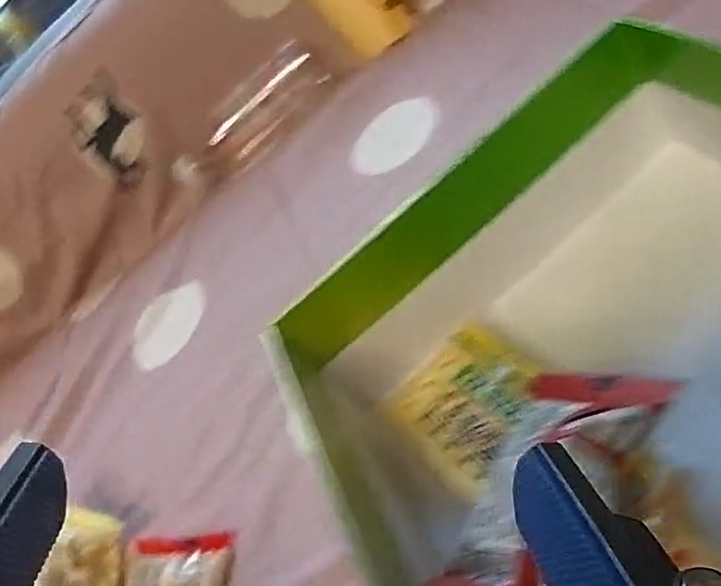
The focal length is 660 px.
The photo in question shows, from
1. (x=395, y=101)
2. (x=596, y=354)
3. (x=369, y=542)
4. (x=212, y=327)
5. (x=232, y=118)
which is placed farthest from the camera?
(x=232, y=118)

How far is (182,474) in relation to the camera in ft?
1.143

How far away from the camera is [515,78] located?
388 mm

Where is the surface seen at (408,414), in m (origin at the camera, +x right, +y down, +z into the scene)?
(0.020, 0.049, 0.263)

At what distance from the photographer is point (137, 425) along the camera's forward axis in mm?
403

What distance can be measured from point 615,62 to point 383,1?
31.4cm

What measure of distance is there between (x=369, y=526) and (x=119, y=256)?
0.502 meters

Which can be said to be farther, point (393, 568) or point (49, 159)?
point (49, 159)

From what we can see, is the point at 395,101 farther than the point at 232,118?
No

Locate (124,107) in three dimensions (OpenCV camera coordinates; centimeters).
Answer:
(-21.8, -17.3, 56.9)

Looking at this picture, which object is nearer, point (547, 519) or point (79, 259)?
point (547, 519)

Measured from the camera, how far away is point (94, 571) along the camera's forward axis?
0.307 m

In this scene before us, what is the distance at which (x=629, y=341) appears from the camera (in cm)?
24.0

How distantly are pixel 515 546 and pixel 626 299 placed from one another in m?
0.115

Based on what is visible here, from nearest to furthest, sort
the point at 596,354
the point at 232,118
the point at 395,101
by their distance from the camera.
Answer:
the point at 596,354 → the point at 395,101 → the point at 232,118

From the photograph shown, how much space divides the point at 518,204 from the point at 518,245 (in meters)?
0.019

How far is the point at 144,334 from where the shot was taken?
0.465m

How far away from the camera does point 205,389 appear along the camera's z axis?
385mm

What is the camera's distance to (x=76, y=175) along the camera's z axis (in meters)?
0.583

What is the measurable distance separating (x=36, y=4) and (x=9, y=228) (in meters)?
0.774

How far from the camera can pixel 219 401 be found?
369 mm

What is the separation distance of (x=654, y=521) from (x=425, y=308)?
0.138 m

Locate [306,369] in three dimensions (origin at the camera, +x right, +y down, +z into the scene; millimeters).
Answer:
(-21, 30, 258)
